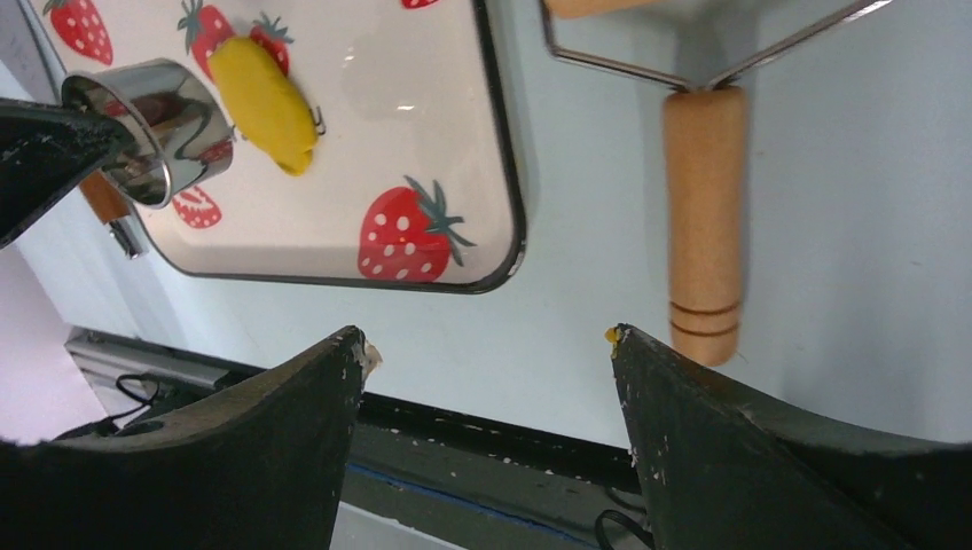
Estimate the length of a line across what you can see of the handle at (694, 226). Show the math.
Real span ≈ 2.5 cm
Edge pixels: (671, 226), (739, 226)
Span in pixels = 739 - 671 = 68 px
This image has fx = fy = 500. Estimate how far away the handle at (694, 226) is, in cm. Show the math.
Distance = focal length · real span / span in pixels = 500 · 2.5 / 68 = 18.4 cm
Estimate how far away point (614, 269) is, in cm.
24.3
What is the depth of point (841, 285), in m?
0.198
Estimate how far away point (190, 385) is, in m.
0.533
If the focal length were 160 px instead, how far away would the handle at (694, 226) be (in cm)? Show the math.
Distance = focal length · real span / span in pixels = 160 · 2.5 / 68 = 5.9 cm
